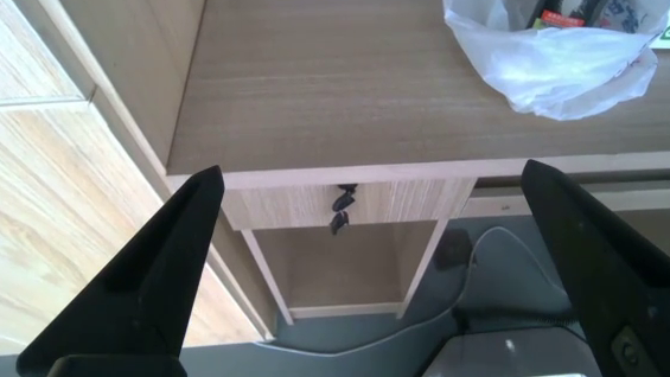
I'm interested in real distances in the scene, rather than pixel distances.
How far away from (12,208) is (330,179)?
30.8 cm

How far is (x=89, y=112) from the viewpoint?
281mm

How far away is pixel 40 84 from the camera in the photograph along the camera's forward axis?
0.26m

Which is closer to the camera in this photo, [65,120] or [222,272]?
[65,120]

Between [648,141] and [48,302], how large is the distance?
2.681ft

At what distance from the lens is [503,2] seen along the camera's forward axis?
45.9 centimetres

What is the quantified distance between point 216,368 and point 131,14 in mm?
841

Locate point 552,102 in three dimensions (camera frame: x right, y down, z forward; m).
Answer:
(0.211, -0.083, 0.383)

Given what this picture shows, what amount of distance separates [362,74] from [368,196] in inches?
5.47

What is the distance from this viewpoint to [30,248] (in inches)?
17.68

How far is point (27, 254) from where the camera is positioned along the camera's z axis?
0.46 m

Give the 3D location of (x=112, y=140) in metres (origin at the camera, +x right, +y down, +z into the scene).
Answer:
(-0.174, -0.037, 0.307)

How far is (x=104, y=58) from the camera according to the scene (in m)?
0.28

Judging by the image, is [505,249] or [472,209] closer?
[472,209]

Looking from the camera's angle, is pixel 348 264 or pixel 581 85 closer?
pixel 581 85

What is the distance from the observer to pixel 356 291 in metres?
0.91

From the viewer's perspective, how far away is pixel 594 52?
0.36m

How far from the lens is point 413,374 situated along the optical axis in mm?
917

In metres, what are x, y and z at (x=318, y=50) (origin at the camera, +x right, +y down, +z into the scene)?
(-0.019, -0.164, 0.471)

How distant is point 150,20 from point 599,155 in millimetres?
446

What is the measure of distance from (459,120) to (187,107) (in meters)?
0.29

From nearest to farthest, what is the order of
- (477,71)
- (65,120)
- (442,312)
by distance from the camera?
(65,120) < (477,71) < (442,312)

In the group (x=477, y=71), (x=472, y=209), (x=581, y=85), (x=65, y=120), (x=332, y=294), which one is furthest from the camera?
(x=332, y=294)
